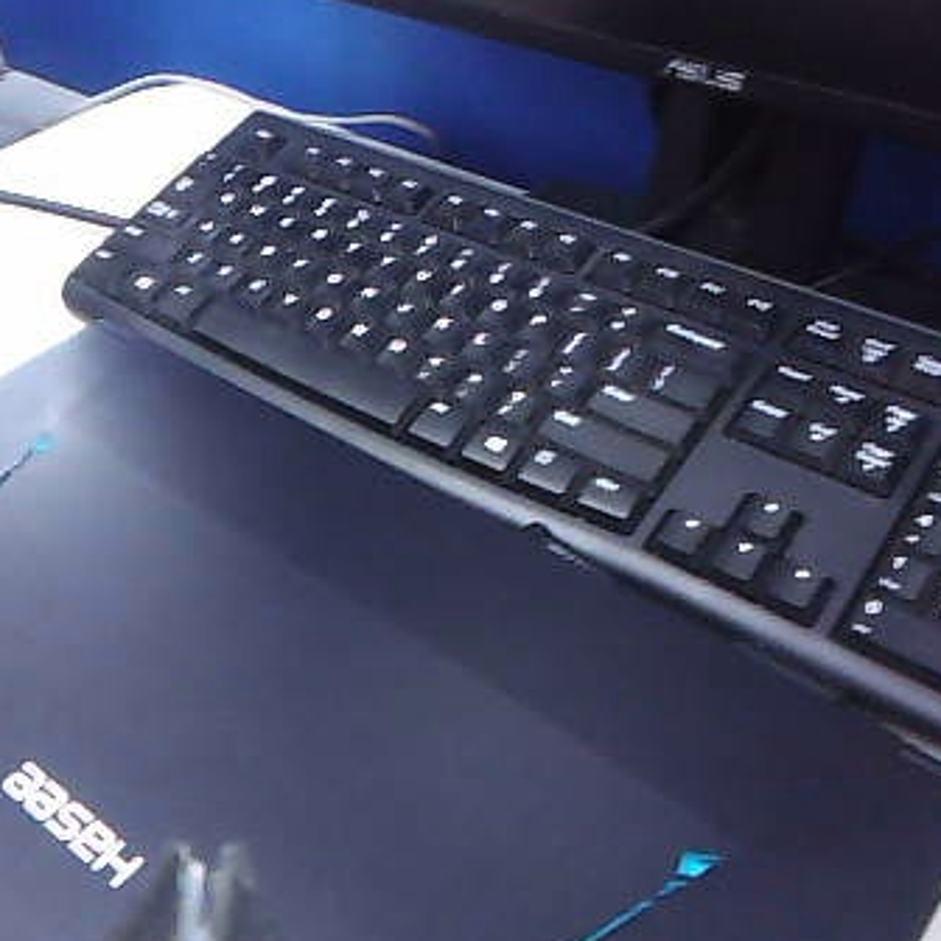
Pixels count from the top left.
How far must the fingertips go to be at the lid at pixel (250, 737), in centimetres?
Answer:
26.6 cm
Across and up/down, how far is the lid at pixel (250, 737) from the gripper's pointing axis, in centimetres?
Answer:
1.5 cm left / 19.0 cm down
